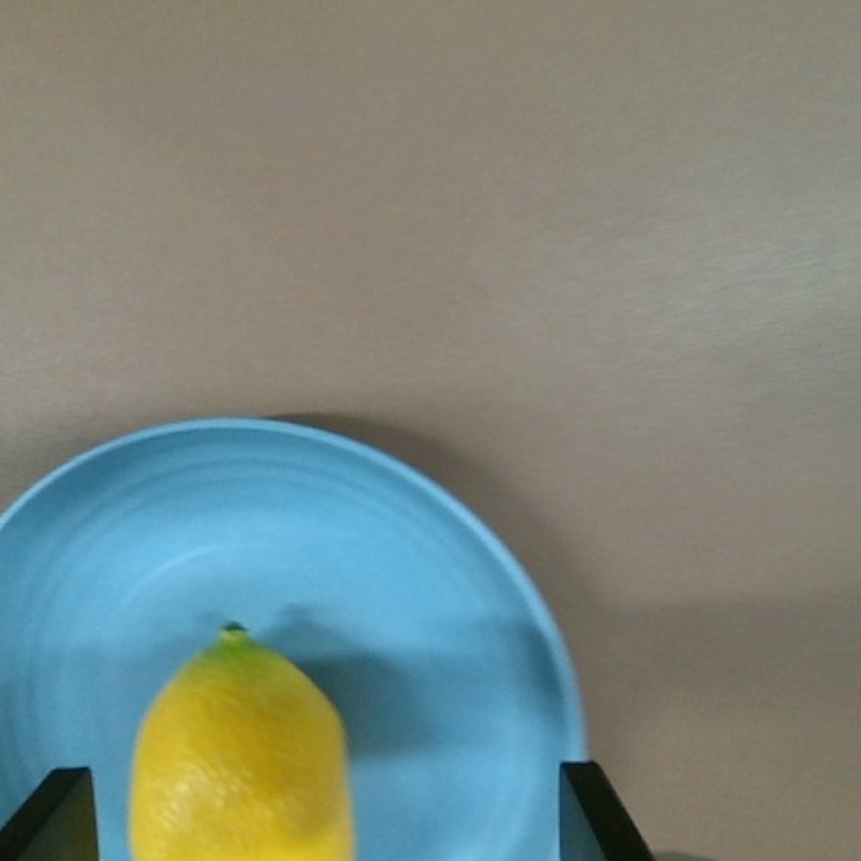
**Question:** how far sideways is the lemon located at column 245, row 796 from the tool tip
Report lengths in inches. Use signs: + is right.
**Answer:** -1

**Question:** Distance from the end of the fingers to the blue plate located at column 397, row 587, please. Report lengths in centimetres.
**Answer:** 8

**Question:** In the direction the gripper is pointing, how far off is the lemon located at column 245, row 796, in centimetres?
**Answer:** 3

